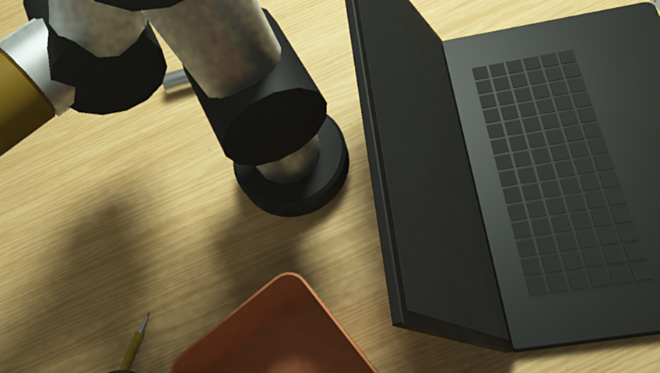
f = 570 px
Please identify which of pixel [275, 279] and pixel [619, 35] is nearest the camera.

pixel [275, 279]

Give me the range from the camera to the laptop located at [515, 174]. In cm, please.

about 58.8 cm

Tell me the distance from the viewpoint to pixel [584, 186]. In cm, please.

about 56.9 cm

